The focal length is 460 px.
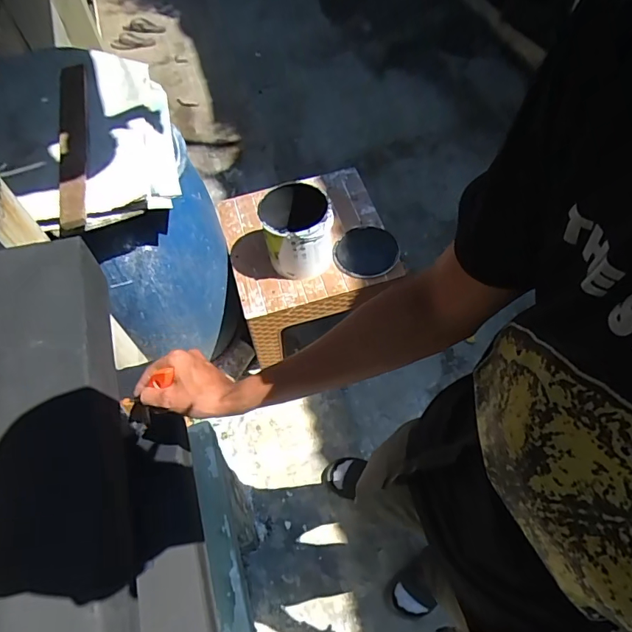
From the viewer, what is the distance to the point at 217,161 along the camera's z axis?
7.880 ft

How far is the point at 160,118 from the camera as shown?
1.053 metres

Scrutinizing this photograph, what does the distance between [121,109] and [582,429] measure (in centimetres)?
113.3

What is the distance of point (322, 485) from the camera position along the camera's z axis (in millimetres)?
1382

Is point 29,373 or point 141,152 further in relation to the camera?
point 141,152

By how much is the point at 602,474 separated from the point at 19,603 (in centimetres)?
38.8

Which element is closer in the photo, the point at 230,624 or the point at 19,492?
the point at 19,492

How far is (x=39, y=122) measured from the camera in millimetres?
1000

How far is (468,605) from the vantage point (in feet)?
1.533

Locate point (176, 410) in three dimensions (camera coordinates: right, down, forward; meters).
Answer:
(-0.161, 0.110, 0.531)

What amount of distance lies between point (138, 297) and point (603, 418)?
41.17 inches

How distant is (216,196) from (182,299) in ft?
3.579

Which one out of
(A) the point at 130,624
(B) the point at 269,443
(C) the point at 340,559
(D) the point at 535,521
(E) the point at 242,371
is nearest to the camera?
(D) the point at 535,521

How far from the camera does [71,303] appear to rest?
452mm

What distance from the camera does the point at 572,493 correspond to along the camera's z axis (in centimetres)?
26.4

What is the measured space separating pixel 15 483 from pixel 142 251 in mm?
709

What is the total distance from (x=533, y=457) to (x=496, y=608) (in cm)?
23.0

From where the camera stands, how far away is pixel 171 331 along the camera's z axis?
4.091ft

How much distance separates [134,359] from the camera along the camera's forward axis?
0.969 metres

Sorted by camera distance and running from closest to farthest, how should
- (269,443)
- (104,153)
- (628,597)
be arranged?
1. (628,597)
2. (104,153)
3. (269,443)

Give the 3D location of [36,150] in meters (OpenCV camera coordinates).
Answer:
(-0.577, -0.340, 0.990)

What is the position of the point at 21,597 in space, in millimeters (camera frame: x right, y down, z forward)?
(-204, 196, 317)

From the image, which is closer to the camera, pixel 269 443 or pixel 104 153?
pixel 104 153
